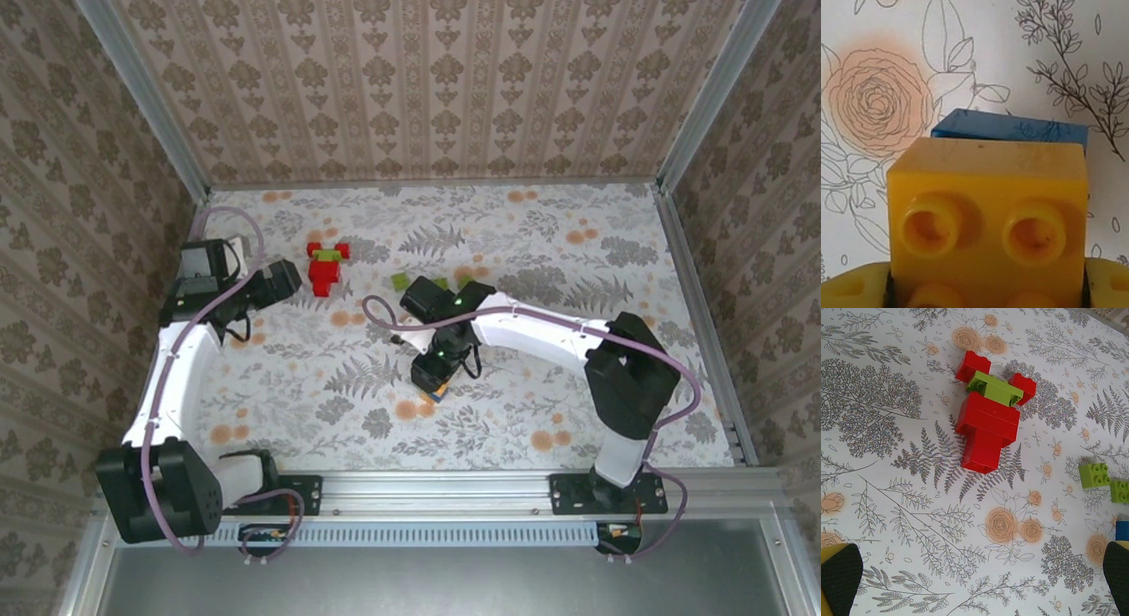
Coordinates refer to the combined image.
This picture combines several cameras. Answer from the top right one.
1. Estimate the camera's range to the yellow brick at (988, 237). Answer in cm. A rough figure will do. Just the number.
8
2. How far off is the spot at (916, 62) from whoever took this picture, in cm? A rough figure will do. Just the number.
16
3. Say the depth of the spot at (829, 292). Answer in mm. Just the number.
83
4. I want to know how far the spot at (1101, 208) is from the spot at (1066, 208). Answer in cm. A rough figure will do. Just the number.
9
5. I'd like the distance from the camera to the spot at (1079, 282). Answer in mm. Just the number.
81
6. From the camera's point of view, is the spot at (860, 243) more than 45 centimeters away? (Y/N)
N
